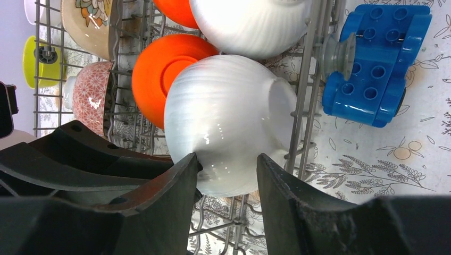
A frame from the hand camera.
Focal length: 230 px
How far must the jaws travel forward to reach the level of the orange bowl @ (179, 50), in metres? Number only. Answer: 0.122
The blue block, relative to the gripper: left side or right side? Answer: right
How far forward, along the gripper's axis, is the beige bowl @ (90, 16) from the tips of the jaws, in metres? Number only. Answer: 0.207
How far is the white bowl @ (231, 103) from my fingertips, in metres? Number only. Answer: 0.036
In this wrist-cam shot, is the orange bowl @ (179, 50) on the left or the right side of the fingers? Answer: left
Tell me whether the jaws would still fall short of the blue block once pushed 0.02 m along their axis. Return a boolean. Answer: True
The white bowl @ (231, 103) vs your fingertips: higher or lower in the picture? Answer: Higher
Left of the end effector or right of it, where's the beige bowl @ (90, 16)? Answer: left
